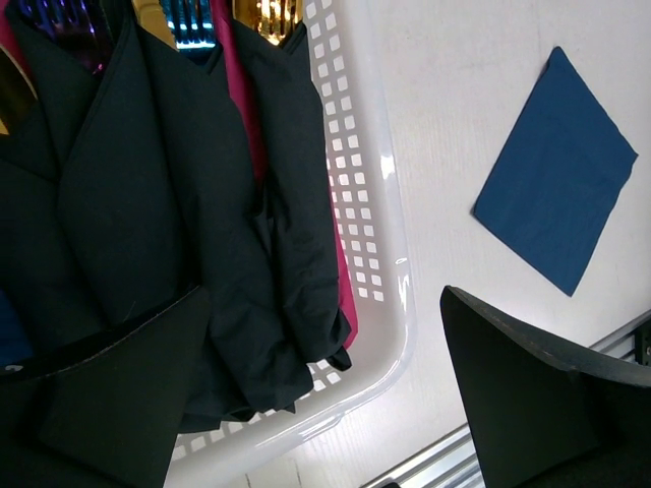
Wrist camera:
distance camera the spot at (587,402) roughly 6.7 cm
Which is closest to the camera between the spot at (59,334) and the spot at (271,121)? the spot at (59,334)
What distance is the spot at (511,233) from the camera at? roughly 41.6 cm
